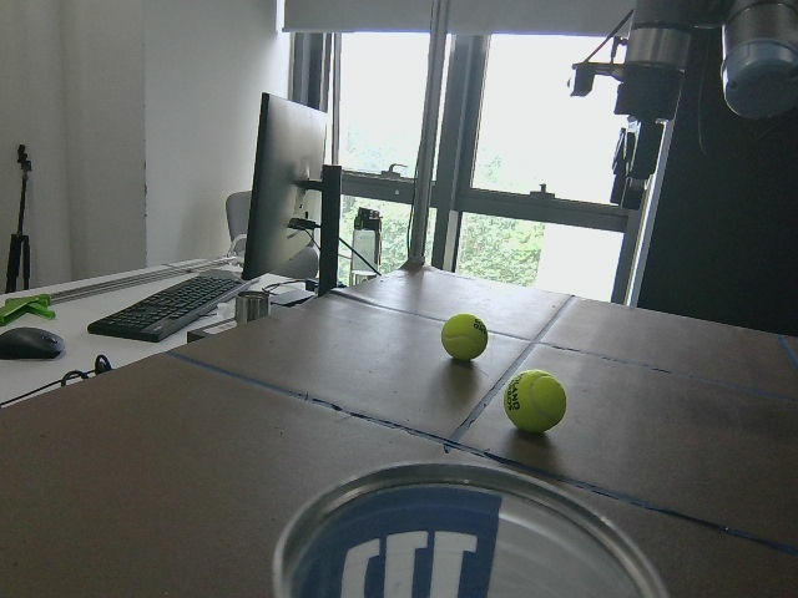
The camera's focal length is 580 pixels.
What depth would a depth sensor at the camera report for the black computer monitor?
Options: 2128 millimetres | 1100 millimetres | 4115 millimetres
1100 millimetres
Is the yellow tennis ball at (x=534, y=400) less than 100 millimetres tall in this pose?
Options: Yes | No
Yes
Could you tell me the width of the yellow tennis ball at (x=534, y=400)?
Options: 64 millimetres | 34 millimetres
64 millimetres
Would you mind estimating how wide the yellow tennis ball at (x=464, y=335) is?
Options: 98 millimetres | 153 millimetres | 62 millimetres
62 millimetres
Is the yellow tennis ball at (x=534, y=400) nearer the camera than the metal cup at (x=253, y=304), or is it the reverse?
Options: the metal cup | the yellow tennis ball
the yellow tennis ball
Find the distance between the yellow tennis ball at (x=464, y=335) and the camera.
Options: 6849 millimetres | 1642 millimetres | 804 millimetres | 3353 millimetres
804 millimetres
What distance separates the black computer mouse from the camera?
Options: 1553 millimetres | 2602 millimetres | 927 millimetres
927 millimetres
